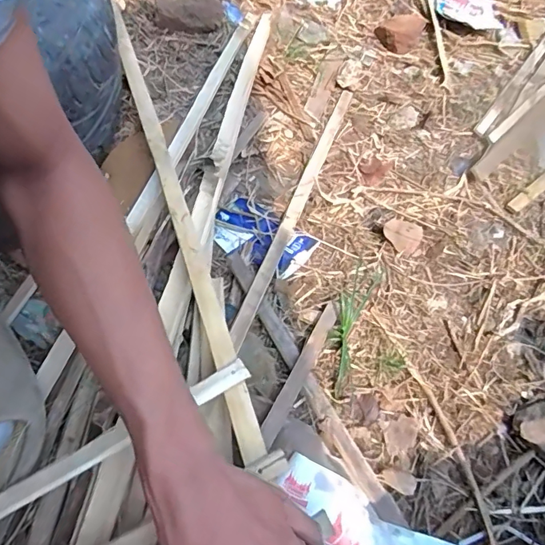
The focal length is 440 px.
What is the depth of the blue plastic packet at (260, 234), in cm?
59.4
